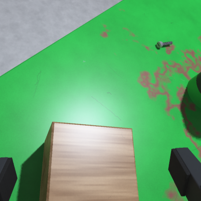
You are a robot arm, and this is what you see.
Roughly how much farther back than the block at [88, 174] is the bolt at [161, 44]? Reply in plain English.
Answer:
14 cm behind.
Estimate the distance from the camera to point [23, 152]. Reply in plain English.
Answer:
Depth: 16 cm.
Is the distance from the camera to point [76, 131] greater than the distance to point [174, 89]? (yes/no)
Answer:
no
The block at [88, 174] is how far from the bolt at [161, 44]? Reply in plain English.
Answer:
Straight line: 19 cm.
dist point [98, 26] to point [92, 80]? Reply in plain English.
Answer:
I get 7 cm.
